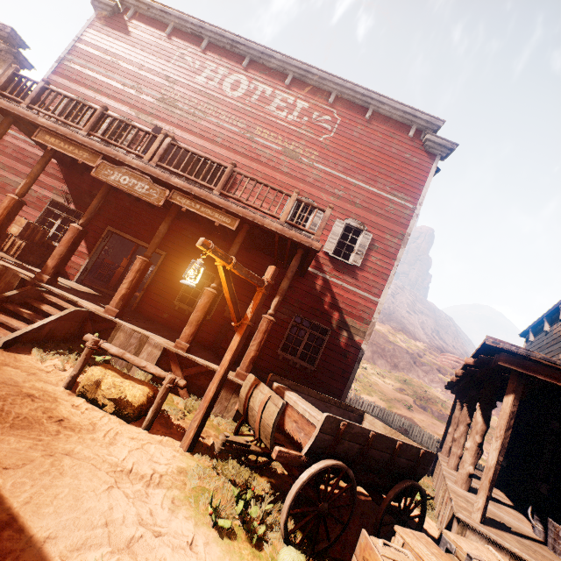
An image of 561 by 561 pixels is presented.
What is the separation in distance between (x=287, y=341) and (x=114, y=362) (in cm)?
531

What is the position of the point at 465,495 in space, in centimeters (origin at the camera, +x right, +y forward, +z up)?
(380, 575, -441)

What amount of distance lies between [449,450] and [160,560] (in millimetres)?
11554

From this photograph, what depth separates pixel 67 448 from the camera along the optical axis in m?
3.37

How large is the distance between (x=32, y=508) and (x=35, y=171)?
8660mm

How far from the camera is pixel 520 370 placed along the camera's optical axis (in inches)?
181

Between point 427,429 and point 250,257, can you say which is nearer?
point 250,257

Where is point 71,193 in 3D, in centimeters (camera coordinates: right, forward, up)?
(-787, 1055, 328)

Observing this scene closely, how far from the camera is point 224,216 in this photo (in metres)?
7.16

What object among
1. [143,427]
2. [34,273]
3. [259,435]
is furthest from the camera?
[34,273]

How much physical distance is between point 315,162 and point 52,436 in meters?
11.0

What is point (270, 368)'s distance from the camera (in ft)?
31.3

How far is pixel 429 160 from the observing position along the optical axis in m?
11.3

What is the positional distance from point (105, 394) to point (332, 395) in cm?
698

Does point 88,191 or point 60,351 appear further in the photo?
point 88,191

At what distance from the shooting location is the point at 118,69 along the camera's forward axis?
11727 millimetres

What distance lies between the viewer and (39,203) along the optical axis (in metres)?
10.4

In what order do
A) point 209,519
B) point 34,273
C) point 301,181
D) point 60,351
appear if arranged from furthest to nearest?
point 301,181
point 34,273
point 60,351
point 209,519

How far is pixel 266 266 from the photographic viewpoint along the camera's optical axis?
10.2 m

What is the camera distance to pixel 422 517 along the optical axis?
15.0ft

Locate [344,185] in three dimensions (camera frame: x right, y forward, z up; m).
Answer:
(2.49, 10.98, 3.72)

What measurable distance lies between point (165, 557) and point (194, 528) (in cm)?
53

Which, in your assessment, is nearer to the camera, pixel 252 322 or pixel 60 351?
pixel 252 322
